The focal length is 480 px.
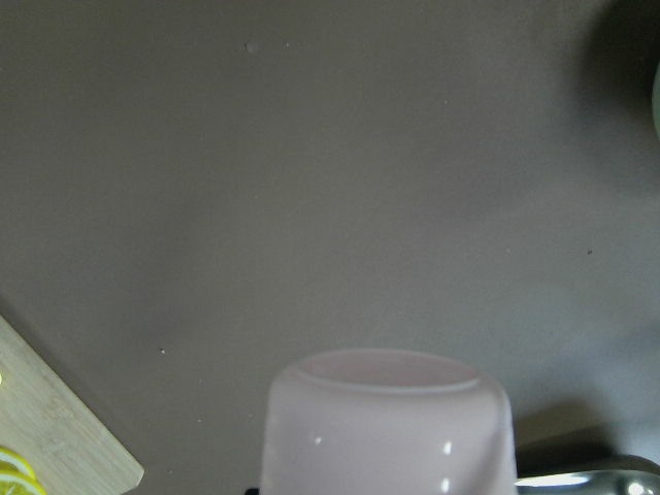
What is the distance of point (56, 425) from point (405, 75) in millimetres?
337

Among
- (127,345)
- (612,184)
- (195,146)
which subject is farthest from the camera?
(127,345)

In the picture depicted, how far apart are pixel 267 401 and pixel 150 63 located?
0.244m

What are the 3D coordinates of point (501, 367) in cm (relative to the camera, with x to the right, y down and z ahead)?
(12.9, 9.2, 36.2)

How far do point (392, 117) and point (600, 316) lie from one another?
21.5cm

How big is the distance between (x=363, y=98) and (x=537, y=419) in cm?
28.7

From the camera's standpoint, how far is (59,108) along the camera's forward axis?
278mm

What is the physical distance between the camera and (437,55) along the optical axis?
27.8 centimetres

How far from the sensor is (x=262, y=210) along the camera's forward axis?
0.307m

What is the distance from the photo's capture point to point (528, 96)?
0.290m

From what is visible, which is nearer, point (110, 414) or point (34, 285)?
point (34, 285)

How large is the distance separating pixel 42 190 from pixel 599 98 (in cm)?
34.8

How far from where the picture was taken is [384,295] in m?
0.334

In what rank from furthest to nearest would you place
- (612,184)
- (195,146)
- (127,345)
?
(127,345)
(612,184)
(195,146)

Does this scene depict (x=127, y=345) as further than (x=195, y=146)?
Yes

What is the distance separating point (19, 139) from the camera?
283 mm

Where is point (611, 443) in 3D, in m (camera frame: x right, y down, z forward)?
(0.233, 0.165, 0.396)

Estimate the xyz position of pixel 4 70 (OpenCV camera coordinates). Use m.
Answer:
(-0.185, -0.100, 0.269)

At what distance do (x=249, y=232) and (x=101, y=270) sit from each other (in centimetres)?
10.2

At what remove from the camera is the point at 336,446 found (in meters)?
0.107

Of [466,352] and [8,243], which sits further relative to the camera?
[466,352]

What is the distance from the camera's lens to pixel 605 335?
0.356 meters

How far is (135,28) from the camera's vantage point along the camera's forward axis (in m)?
0.265
